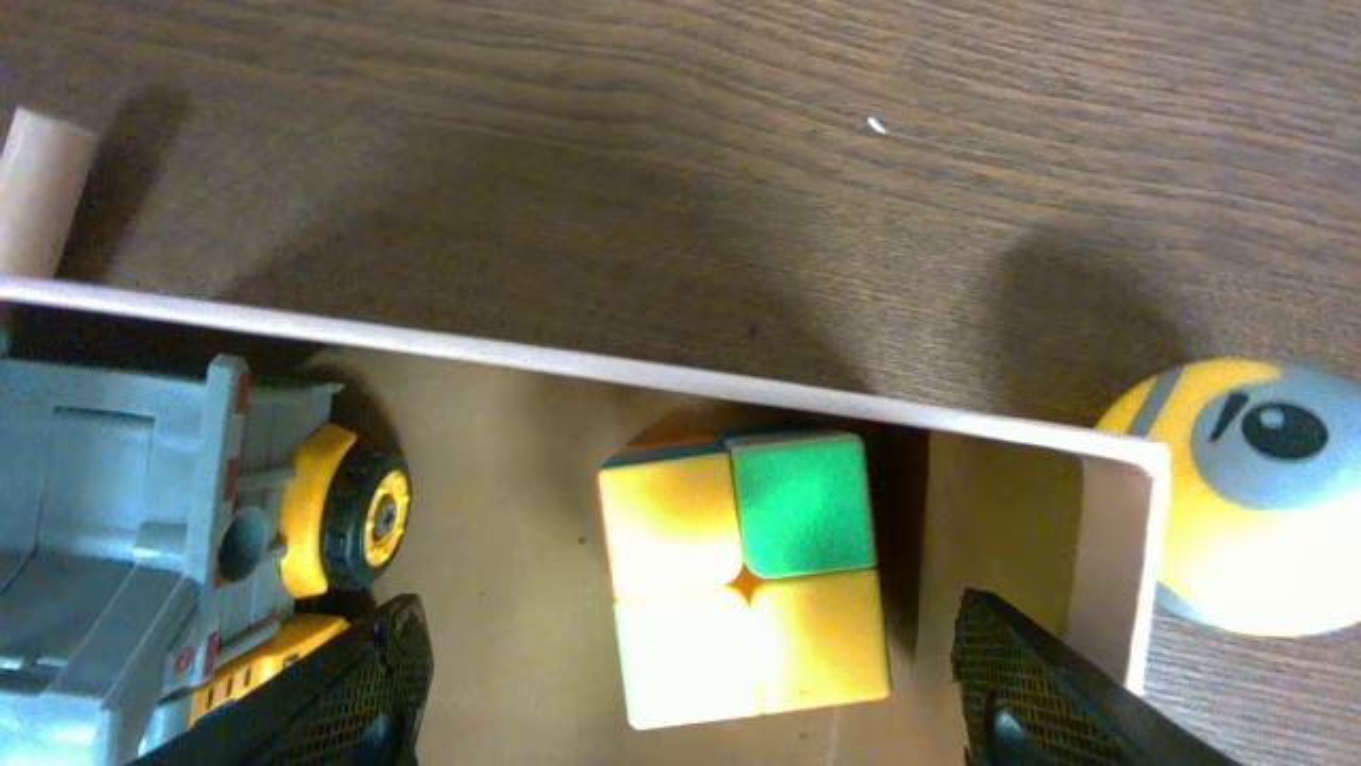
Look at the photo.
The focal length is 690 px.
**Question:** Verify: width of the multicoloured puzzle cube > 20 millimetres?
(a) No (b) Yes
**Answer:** b

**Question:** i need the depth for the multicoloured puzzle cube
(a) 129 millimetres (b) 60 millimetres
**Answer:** a

